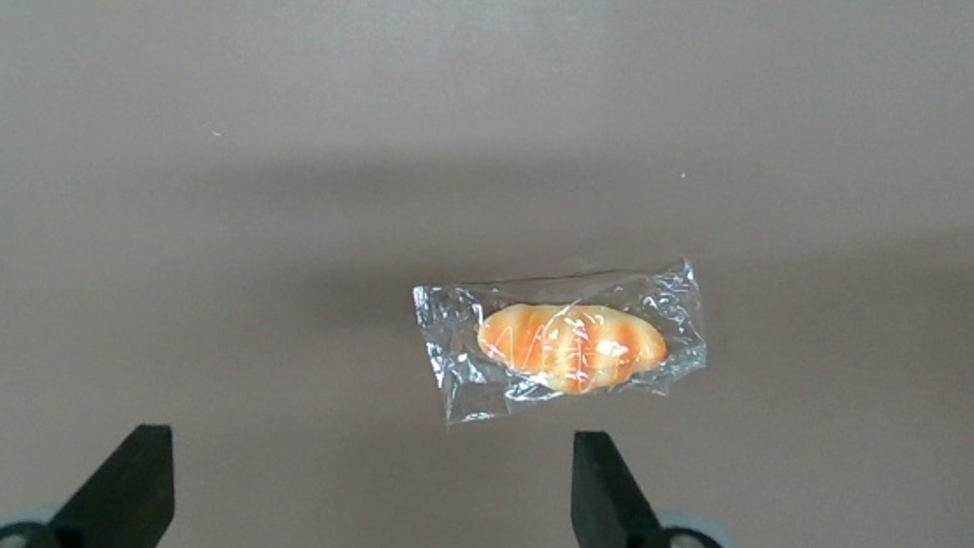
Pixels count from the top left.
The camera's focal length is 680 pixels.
<question>What lateral offset separates the wrapped bread roll from the gripper's fingertips?</question>
<answer>Best guess: 12.1 cm right.</answer>
<question>if the hand moves 20 cm straight ahead, does it still fall short of the wrapped bread roll
(Y/N)</question>
<answer>Y</answer>
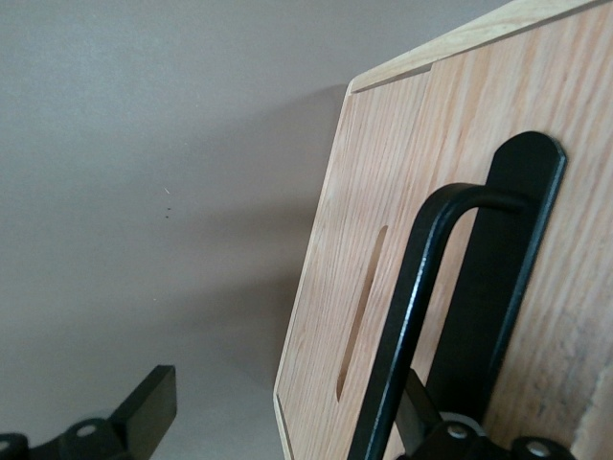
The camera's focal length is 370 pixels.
<question>What lateral offset separates the black bar handle @ (x=407, y=316) from the gripper's fingertips?</question>
<answer>Best guess: 4.2 cm right.</answer>
